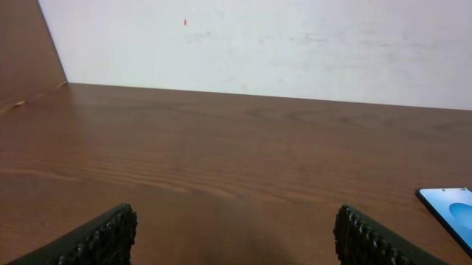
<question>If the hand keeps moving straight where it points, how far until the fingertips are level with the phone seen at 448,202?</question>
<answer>16.8 centimetres more.</answer>
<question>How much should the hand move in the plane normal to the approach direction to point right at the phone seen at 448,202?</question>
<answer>It's 27.4 centimetres to the right and 14.5 centimetres down.</answer>
